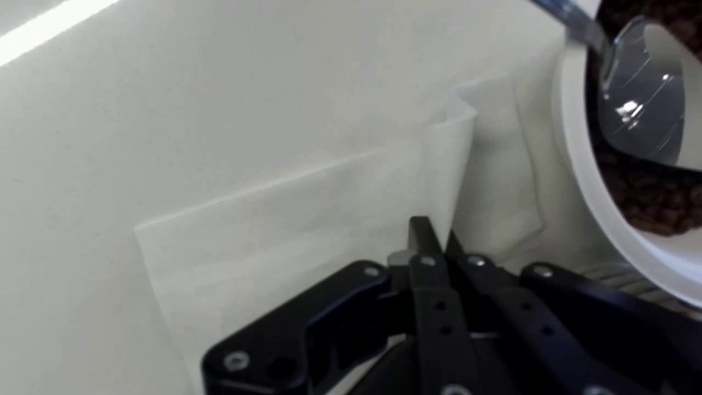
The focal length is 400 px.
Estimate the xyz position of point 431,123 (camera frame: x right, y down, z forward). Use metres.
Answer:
(0.034, -0.033, 0.175)

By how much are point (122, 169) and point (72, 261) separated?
0.142ft

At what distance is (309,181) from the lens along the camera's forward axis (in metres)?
0.172

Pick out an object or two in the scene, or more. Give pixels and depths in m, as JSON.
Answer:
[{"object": "shiny metal spoon", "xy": [645, 104], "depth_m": 0.146}]

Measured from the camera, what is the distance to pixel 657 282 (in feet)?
0.439

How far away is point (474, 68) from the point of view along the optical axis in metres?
0.175

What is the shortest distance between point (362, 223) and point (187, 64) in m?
0.098

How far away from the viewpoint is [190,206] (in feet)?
0.551

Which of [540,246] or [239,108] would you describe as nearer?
[239,108]

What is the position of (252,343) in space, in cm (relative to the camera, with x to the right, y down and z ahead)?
(-2.3, 3.2, 9.0)

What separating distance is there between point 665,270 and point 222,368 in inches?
5.52

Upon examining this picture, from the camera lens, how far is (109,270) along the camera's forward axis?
16.7 centimetres

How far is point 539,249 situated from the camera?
0.187 meters

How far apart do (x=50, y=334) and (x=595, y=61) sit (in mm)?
230

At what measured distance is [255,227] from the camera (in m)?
0.171

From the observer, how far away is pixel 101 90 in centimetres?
16.0

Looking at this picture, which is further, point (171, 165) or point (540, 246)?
point (540, 246)
